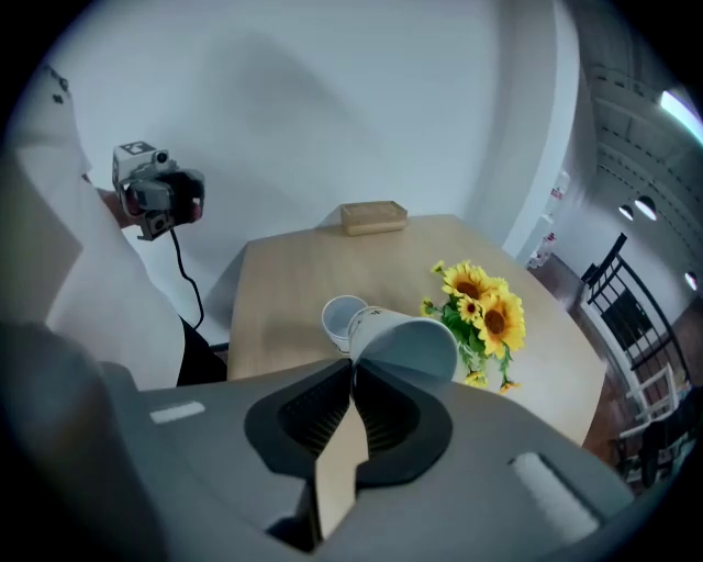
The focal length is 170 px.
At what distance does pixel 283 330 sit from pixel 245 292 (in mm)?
171

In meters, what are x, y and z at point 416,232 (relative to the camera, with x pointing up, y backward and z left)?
(0.189, -0.635, -0.257)

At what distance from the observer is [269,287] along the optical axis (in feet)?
1.343

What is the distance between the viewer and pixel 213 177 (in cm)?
38.4

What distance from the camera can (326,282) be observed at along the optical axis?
0.426 meters

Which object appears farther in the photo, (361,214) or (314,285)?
(361,214)

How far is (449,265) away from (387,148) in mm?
472

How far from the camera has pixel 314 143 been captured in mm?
435

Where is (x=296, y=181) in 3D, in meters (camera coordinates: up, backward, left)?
(0.329, -0.499, 0.193)

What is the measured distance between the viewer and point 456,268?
24.8cm

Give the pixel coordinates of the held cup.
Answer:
(405,344)

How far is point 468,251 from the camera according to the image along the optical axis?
554 millimetres

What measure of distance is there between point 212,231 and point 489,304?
2.595ft

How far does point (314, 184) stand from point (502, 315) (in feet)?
2.026

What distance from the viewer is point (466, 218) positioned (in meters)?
0.892

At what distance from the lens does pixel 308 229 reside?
2.044 feet

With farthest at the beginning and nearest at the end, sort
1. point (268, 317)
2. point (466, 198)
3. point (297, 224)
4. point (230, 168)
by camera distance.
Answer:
point (466, 198) → point (297, 224) → point (230, 168) → point (268, 317)

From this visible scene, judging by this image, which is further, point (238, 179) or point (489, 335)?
point (238, 179)
